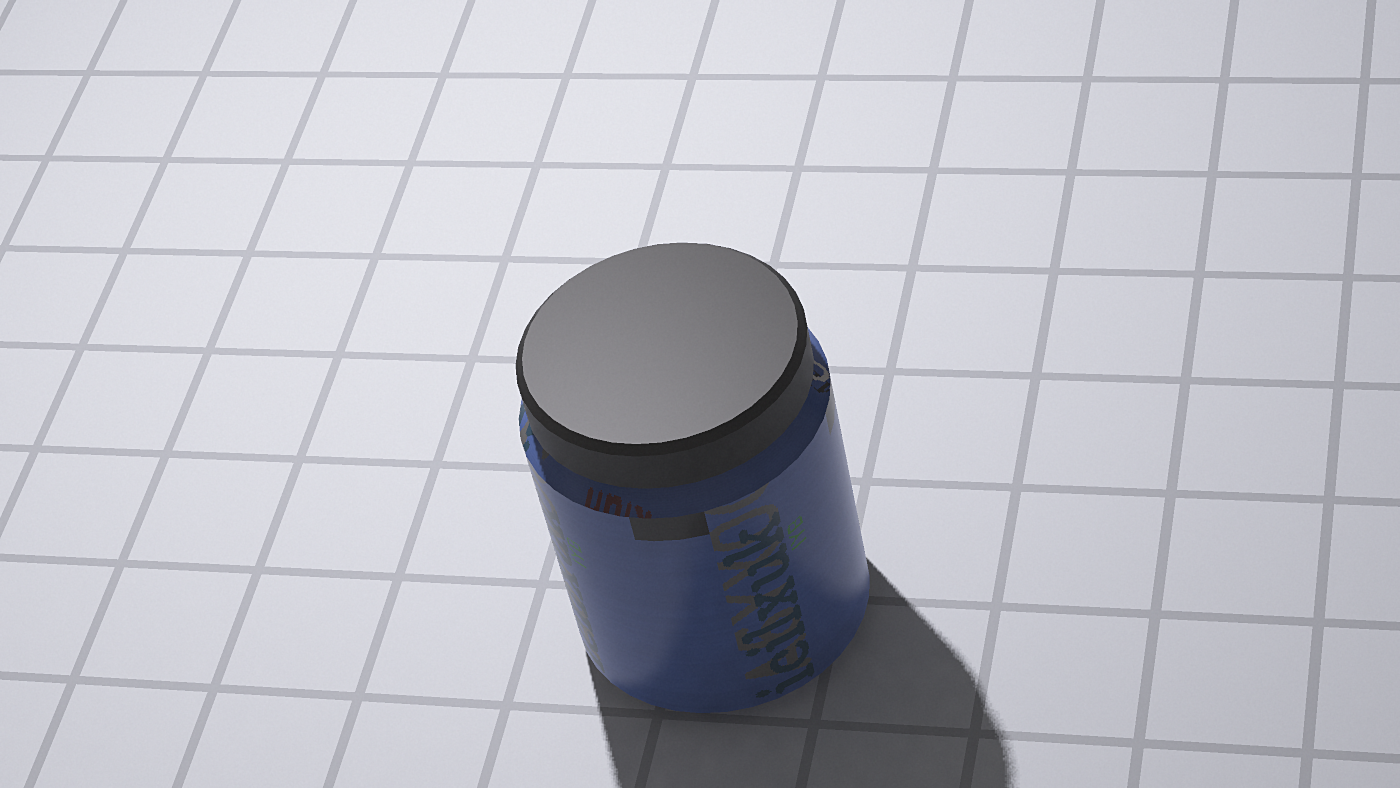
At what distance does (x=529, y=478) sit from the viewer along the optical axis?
84.6 centimetres

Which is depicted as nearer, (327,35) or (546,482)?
(546,482)

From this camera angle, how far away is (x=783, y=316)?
73.0 centimetres

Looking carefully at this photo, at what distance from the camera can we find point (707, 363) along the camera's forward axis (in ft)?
2.374

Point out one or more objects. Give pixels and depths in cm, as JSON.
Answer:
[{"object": "jar", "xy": [693, 476], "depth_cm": 71.5}]

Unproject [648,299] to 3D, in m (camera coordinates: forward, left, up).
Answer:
(0.742, 0.012, 0.022)

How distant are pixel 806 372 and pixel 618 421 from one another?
0.046 meters

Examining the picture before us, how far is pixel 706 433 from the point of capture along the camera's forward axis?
0.709 m

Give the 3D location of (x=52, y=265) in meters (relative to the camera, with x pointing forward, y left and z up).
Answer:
(0.938, 0.193, 0.038)

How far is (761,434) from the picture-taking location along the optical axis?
0.716m

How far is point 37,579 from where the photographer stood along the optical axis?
850 mm

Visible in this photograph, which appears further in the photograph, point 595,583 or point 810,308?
point 810,308

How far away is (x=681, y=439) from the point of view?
0.709 meters

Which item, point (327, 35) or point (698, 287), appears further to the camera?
point (327, 35)

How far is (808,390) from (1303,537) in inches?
5.65

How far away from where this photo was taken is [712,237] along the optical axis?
89.9cm

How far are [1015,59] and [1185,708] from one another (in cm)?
24.7

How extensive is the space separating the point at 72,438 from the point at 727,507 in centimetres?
24.7
